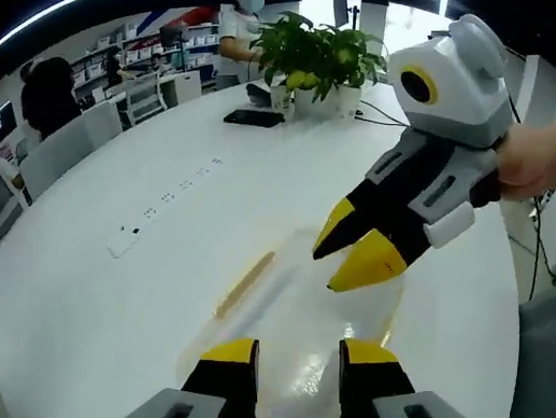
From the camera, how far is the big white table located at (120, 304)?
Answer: Around 21.2 centimetres.
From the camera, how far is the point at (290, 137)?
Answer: Around 51.6 centimetres.
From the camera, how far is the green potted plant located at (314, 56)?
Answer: Around 47.9 centimetres.
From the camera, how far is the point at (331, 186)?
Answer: Around 36.5 centimetres.
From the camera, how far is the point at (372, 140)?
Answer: Around 52.3 centimetres.
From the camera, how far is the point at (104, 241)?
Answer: Around 28.8 centimetres.
